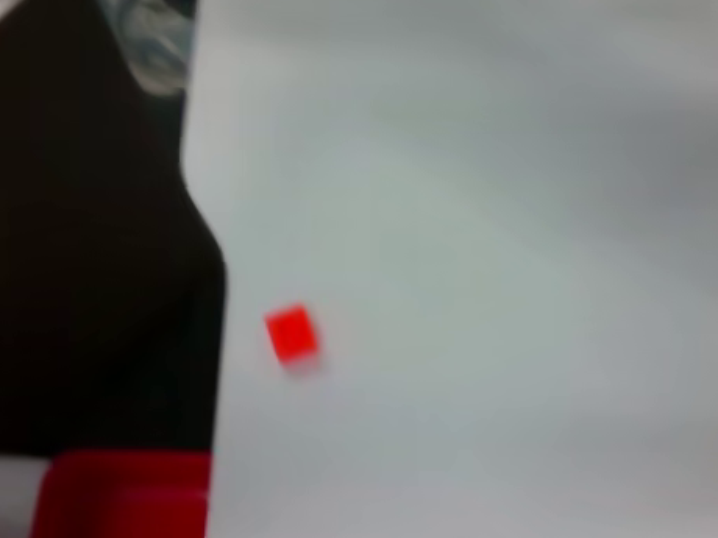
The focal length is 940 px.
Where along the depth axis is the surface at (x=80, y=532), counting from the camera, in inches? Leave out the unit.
31.5
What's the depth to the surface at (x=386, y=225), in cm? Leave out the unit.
37.9
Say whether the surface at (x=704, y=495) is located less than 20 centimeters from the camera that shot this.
No
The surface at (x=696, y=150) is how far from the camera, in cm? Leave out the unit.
38.1
